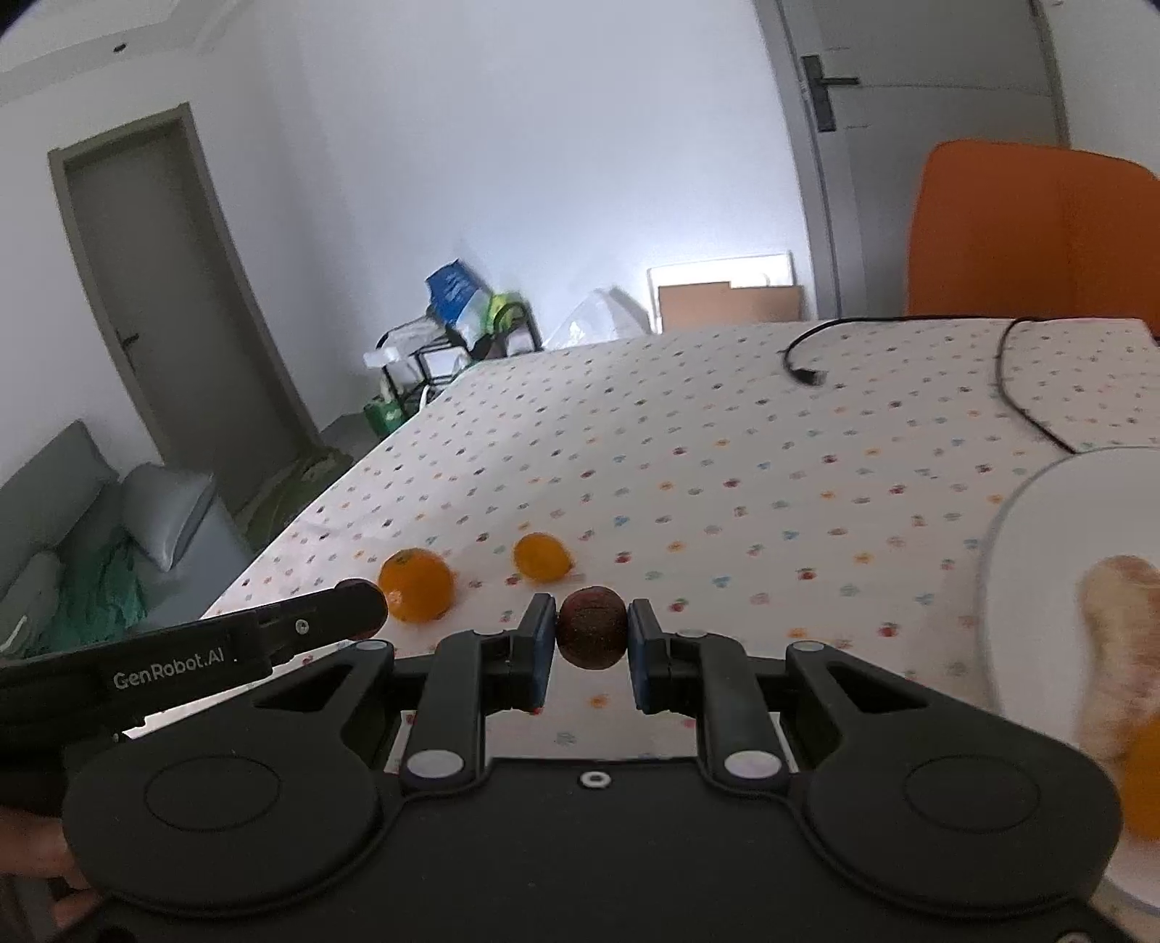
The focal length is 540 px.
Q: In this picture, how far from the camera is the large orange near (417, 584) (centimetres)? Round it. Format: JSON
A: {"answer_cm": 25}
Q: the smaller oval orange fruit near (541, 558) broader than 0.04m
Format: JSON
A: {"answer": false}
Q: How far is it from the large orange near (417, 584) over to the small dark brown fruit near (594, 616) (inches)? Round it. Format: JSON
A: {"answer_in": 6}
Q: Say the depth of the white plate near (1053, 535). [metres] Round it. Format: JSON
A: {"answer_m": 0.15}
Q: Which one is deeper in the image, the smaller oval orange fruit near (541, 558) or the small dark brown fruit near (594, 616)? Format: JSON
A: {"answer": "smaller oval orange fruit"}
